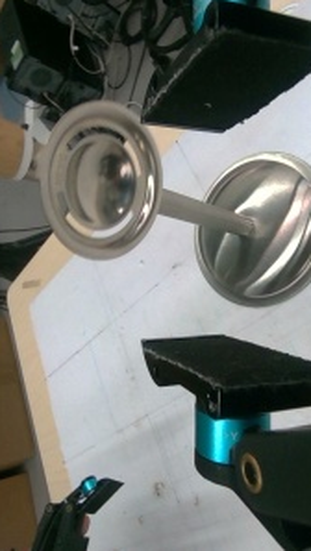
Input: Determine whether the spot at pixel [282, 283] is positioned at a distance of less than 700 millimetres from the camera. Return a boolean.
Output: True
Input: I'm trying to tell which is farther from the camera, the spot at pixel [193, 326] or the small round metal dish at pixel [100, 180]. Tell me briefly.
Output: The spot at pixel [193, 326] lies farther out.
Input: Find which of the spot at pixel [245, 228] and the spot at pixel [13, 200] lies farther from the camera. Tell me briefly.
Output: I think the spot at pixel [13, 200].
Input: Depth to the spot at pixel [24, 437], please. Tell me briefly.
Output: It's 1835 millimetres away.
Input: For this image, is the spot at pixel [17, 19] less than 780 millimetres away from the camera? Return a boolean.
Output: False
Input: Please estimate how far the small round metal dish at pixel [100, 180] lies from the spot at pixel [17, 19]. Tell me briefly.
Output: Close to 1610 millimetres.
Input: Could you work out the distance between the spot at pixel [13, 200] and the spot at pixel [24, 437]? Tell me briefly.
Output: They're about 1292 millimetres apart.
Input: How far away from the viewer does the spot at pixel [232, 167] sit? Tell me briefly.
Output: Close to 406 millimetres.
